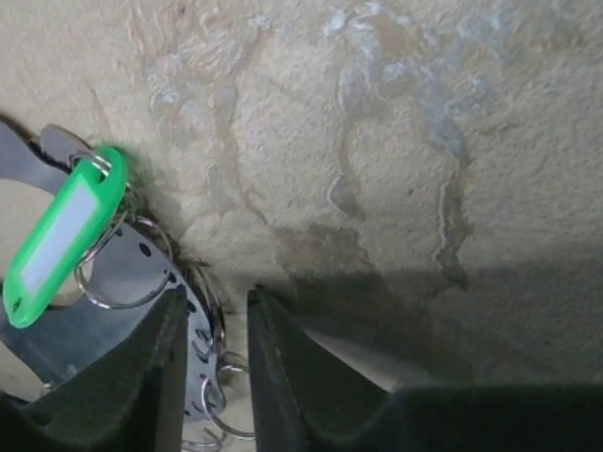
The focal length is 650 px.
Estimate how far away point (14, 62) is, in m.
0.161
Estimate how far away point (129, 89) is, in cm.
13.7
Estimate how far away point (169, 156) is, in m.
0.141
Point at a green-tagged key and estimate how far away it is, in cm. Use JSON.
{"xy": [77, 217], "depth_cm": 15.0}
